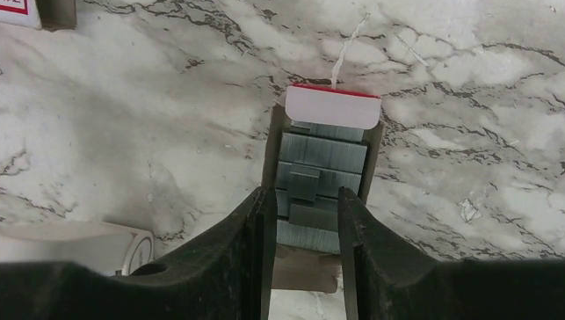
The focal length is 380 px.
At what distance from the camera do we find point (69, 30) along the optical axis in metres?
0.157

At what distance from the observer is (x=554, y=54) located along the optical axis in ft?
0.427

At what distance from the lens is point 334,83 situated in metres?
0.148

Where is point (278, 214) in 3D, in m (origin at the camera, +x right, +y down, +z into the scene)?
(-0.001, 0.023, 0.164)

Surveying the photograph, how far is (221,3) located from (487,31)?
0.099m

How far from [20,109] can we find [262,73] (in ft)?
0.355

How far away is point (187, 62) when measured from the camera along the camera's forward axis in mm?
154

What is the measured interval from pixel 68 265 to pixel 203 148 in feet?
0.436

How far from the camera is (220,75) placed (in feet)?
0.506

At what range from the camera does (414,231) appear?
16.8 cm

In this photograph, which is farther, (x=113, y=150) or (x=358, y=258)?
(x=113, y=150)

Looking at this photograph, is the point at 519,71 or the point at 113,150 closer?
the point at 519,71

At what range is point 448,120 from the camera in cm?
14.6

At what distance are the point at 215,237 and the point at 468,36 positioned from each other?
11.3cm

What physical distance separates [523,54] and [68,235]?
174 millimetres

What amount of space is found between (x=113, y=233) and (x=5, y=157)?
0.239ft

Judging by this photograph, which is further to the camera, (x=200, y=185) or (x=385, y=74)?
(x=200, y=185)

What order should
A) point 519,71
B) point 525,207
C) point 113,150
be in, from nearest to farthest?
point 519,71
point 525,207
point 113,150

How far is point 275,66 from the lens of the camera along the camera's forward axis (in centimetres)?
14.9

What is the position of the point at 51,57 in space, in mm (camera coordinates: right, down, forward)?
(-94, -42, 163)

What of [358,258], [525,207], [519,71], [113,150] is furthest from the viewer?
[113,150]

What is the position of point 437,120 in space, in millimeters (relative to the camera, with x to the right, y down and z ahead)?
(62, -16, 147)

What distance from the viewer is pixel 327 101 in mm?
133
